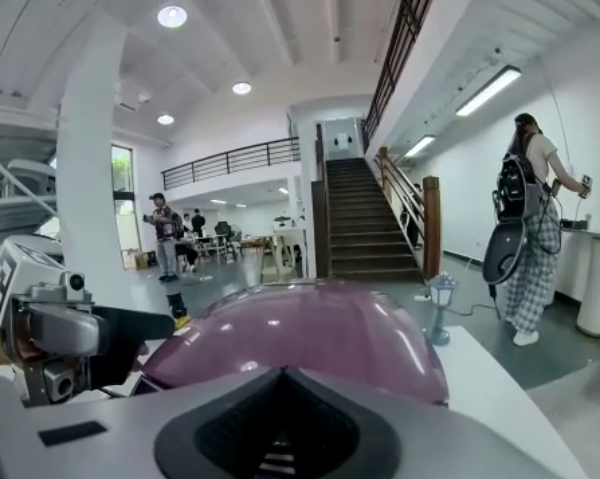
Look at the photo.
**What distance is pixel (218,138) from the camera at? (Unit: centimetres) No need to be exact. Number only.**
684

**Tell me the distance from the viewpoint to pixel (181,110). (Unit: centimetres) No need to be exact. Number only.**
650

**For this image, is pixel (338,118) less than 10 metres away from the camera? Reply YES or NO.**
YES

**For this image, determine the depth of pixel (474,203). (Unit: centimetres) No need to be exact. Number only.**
286

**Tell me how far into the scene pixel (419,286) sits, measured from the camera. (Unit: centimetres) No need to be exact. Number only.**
217

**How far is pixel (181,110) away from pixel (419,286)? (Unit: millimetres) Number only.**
9096

